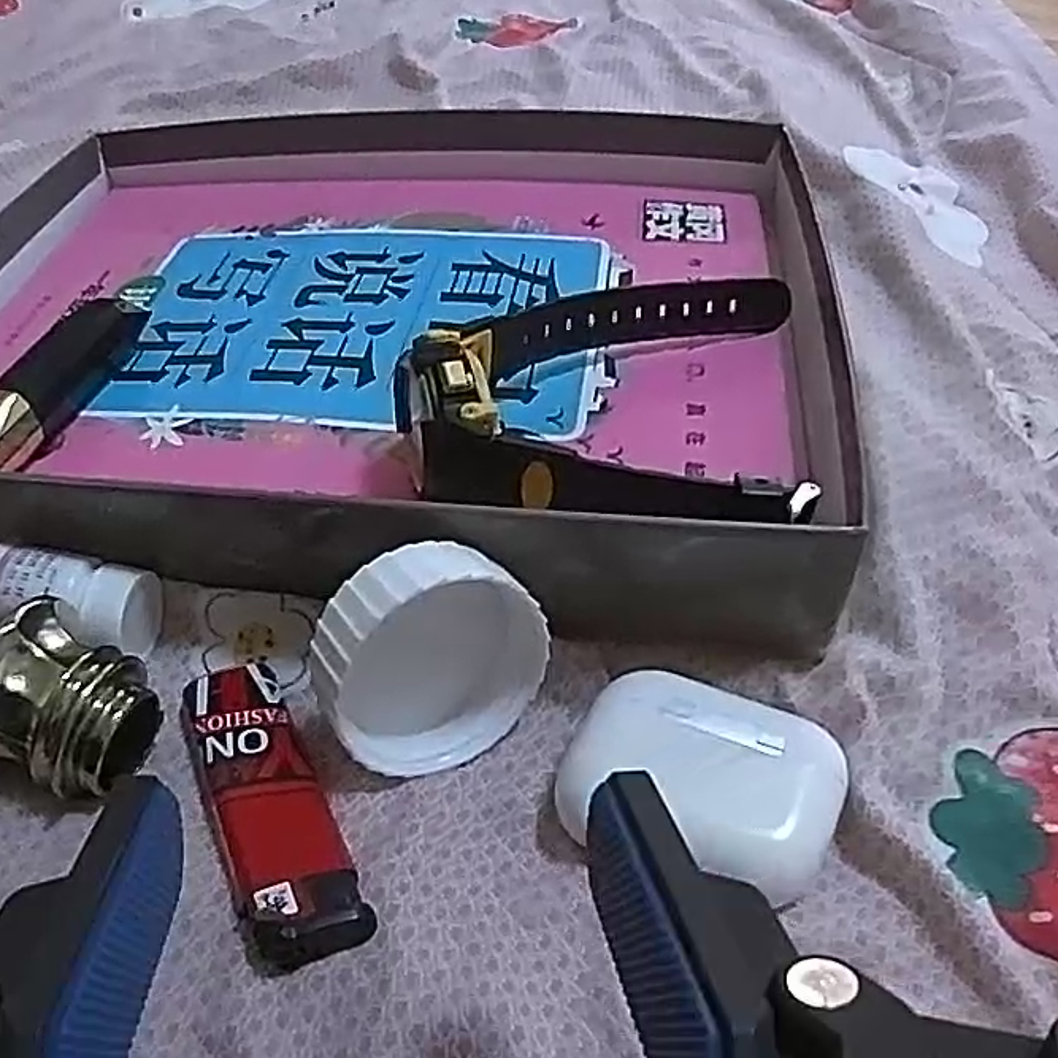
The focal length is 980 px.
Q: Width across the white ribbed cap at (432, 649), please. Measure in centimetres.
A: Approximately 4.8 cm.
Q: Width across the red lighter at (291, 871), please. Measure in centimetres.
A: Approximately 2.3 cm.
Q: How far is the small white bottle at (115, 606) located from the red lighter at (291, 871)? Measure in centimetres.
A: Straight line: 8.4 cm.
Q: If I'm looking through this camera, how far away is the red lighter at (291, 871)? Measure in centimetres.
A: It's about 17.9 cm away.
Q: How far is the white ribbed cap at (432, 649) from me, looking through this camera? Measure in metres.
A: Depth: 0.200 m.
